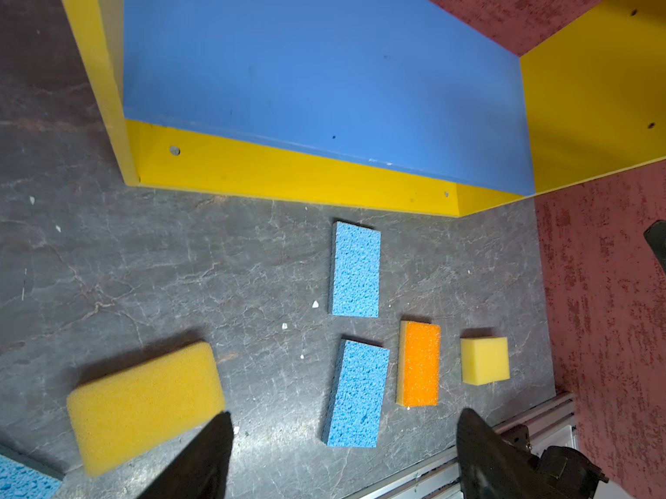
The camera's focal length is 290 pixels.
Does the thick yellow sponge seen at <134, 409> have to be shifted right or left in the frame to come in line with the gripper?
right
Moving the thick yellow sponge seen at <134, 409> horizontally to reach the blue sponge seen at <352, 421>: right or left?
right
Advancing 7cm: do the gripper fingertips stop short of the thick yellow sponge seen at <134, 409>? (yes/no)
yes
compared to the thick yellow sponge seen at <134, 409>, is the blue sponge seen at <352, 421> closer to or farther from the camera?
farther
